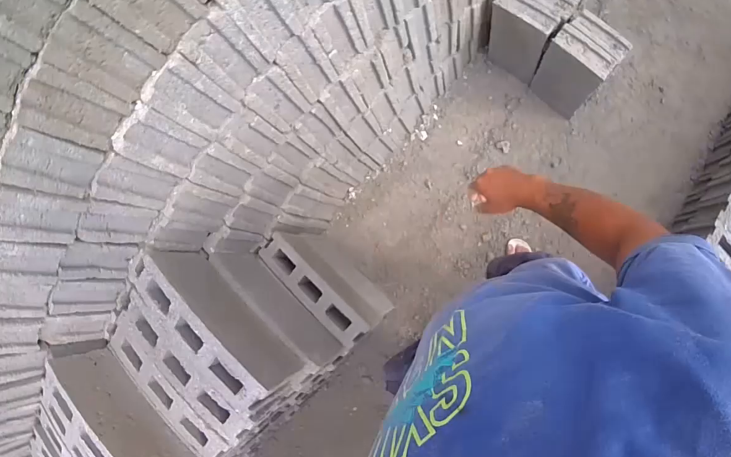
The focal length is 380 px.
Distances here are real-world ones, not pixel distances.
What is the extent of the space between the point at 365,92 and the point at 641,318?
94.6cm

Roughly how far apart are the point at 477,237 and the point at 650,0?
138.7 cm

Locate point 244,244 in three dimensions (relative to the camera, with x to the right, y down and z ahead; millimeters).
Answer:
(-360, 47, 1088)

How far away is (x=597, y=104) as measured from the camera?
48.75 inches

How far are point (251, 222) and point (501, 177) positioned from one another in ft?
2.341

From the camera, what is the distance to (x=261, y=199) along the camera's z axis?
3.298 ft

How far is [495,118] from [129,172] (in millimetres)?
1225

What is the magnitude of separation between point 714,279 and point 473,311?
0.230 metres

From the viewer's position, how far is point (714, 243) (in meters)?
0.730

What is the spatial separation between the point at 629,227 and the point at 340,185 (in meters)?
1.120

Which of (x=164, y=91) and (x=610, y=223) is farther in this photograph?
(x=164, y=91)

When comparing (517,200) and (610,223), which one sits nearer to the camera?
(610,223)

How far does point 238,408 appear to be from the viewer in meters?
0.672

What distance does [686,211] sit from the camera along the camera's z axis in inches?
39.33

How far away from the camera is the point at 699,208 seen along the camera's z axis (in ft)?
2.977

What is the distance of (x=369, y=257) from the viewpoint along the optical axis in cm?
144.3

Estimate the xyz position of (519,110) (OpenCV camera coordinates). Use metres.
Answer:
(0.581, -0.457, 1.326)

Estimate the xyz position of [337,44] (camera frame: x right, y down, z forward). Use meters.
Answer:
(-0.072, -0.408, 0.781)

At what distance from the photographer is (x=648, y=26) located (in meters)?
1.121

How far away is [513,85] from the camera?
132.4cm
